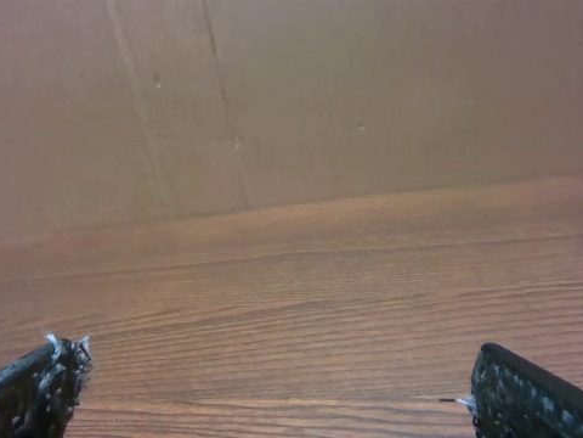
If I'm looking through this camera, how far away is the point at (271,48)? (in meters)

It's 0.56 meters away.

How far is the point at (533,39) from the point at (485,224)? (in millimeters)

I get 255 millimeters.

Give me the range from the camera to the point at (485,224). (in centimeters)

49 centimeters from the camera.

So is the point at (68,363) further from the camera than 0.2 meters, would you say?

No.

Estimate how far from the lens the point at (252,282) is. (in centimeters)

46 centimeters from the camera.

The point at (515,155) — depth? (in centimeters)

Maybe 58 centimeters.

